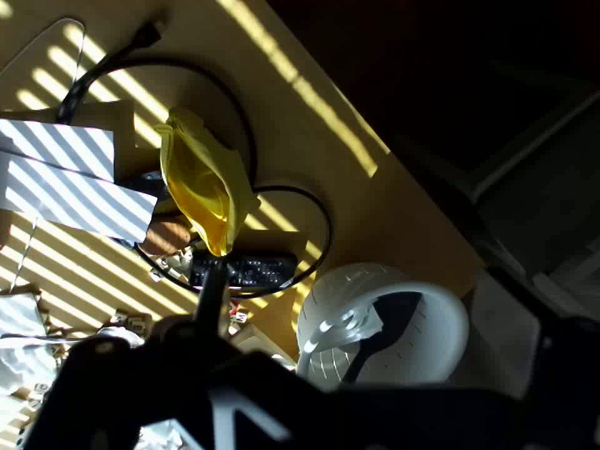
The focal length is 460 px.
Operator: The yellow pouch near [205, 177] — how wide is it in reality? A rough figure will do.
Robot: ~10 cm
Operator: Which is the more faraway one, the black remote near [257, 272] or the yellow pouch near [205, 177]?
Robot: the black remote
Operator: How long is the yellow pouch near [205, 177]? A rough figure will do.
Robot: ~15 cm
